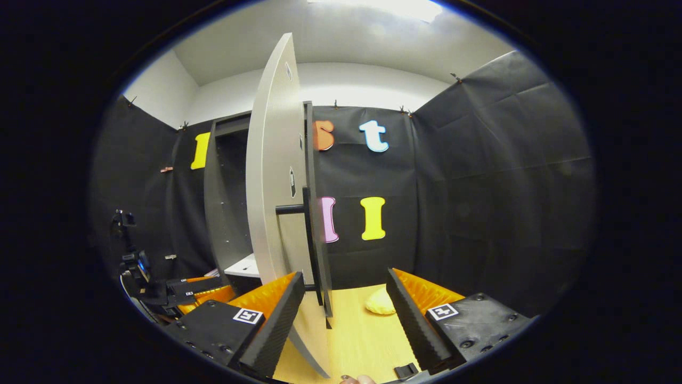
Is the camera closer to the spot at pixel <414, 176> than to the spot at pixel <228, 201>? No.
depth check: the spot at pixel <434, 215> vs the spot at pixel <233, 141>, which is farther The spot at pixel <434, 215>.
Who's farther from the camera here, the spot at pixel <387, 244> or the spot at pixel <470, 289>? The spot at pixel <387, 244>.
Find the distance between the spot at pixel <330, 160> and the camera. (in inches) 42.4 inches.
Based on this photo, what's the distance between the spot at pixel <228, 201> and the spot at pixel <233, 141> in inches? 11.9 inches.
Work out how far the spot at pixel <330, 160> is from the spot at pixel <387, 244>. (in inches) 29.7 inches.
